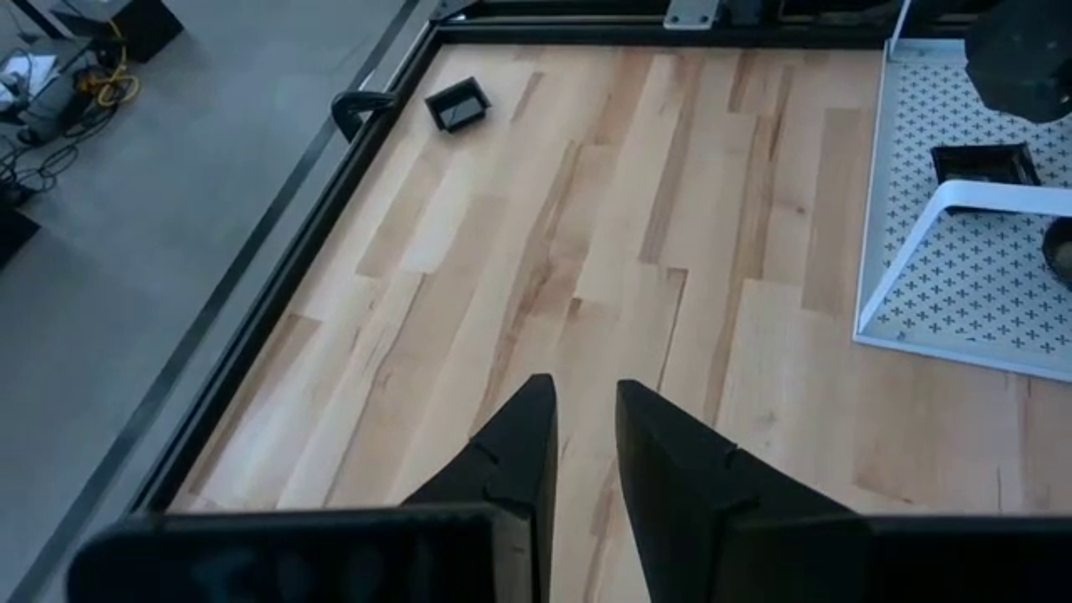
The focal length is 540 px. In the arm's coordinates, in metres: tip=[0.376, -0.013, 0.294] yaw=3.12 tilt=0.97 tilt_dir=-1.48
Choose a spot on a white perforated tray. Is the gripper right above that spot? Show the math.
White perforated tray: pixel (977, 307)
Going straight down, the gripper lands at: (633, 592)
Offset right in the picture ≈ 0.257 m
Offset up in the picture ≈ 0.170 m
Picture right, in the arm's axes = (cos(yaw), sin(yaw)) = (cos(3.12), sin(3.12)) = (-1.000, 0.022)
Picture up, in the arm's axes = (-sin(yaw), cos(yaw)) = (-0.022, -1.000)
Move = offset right × picture right + offset up × picture up = 0.257 × (-1.000, 0.022) + 0.170 × (-0.022, -1.000) = (-0.261, -0.164) m
Goal = tip + move = (0.376, -0.013) + (-0.261, -0.164) = (0.115, -0.177) m
Length of the move = √((-0.261)² + (-0.164)²) = 0.308 m
Lined up (within 0.02 m)? 0.308 ≥ 0.02, so no
